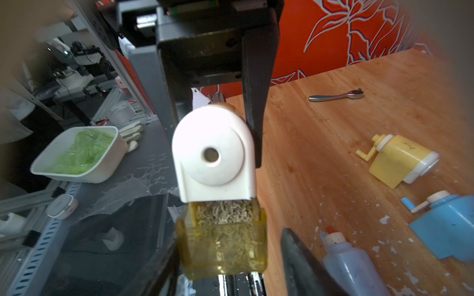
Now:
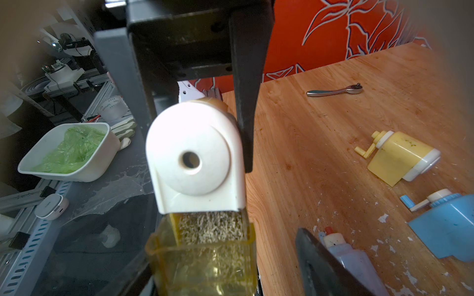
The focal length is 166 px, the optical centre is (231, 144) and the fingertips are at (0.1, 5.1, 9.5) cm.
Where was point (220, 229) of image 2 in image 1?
[233, 218]
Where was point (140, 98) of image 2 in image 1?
[166, 103]
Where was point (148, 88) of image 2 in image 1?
[171, 94]
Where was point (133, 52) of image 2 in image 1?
[161, 65]
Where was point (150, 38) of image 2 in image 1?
[174, 53]
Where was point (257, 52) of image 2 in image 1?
[265, 63]
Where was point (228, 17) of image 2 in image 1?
[241, 35]
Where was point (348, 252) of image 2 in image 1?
[348, 250]
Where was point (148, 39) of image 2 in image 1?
[172, 53]
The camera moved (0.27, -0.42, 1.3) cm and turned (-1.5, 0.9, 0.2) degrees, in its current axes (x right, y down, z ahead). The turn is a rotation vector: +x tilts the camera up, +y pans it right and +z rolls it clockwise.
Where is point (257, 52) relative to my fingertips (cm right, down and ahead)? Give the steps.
In image 1: (265, 63)
Lens distortion: small
Without the rotation = (265, 63) rotated by (1.5, -0.9, -0.2) degrees = (262, 58)
Disparity in y = 58 - 52 = 6 px, too small to triangulate
Estimated depth ≈ 8.0 cm
Right of the camera ≈ 1.2 cm
Down from the camera ≈ -4.1 cm
Offset = (right, down, depth) - fingertips = (1.2, -4.1, 8.0) - (0.1, 5.1, 9.5) = (1.1, -9.2, -1.5) cm
Would the fingertips close on that exact spot? no
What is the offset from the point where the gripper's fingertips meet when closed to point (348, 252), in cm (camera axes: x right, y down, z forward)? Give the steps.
In image 1: (348, 250)
Lens distortion: small
Without the rotation = (348, 250) rotated by (1.5, -0.9, -0.2) degrees = (343, 243)
Disparity in y = 243 - 252 = -9 px, too small to triangulate
Estimated depth ≈ 20.6 cm
Right of the camera ≈ 14.5 cm
Down from the camera ≈ 12.6 cm
Offset = (right, down, depth) - fingertips = (14.5, 12.6, 20.6) - (0.1, 5.1, 9.5) = (14.4, 7.5, 11.1) cm
Would the fingertips close on that exact spot? no
